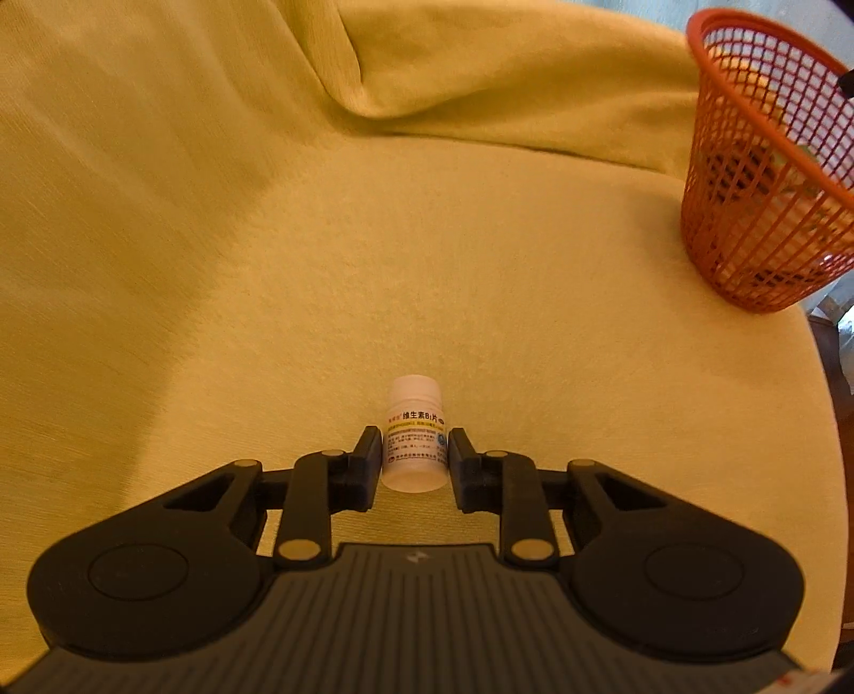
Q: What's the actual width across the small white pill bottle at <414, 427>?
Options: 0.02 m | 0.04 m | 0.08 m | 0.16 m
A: 0.02 m
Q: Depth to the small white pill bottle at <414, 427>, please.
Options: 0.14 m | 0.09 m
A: 0.14 m
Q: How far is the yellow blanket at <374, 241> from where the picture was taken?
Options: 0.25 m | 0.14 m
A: 0.25 m
